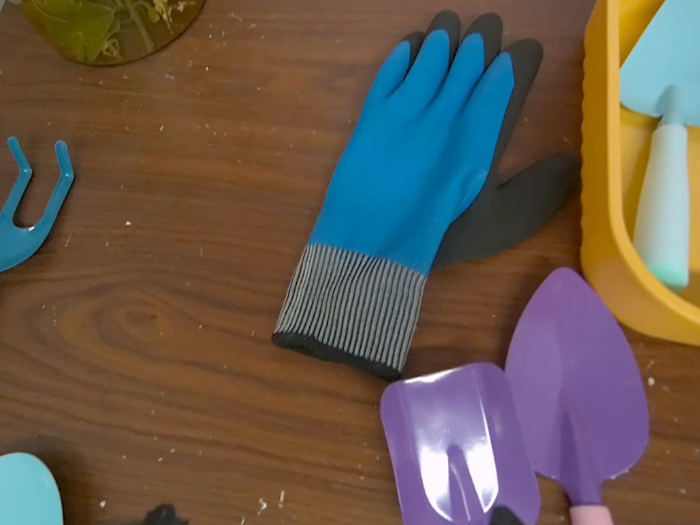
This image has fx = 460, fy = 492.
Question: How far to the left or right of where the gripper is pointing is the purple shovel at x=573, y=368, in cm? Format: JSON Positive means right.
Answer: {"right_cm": 13}

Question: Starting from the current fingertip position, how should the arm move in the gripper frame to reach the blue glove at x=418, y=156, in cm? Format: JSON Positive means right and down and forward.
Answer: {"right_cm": 6, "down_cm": -1, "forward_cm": 22}

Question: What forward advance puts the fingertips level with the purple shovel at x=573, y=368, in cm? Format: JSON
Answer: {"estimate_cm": 13}

